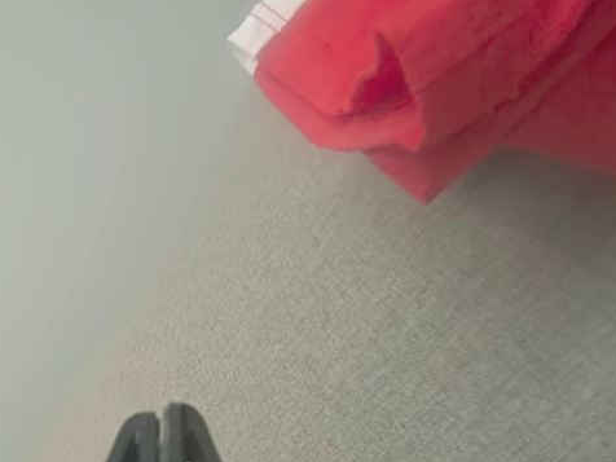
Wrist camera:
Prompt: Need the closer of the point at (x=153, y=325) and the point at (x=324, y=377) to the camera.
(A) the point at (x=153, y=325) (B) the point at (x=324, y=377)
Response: B

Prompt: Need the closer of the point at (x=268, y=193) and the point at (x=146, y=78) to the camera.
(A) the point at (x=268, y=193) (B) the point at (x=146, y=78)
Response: A

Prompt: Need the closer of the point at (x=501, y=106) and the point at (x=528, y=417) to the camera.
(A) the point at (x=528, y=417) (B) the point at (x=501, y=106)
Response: B

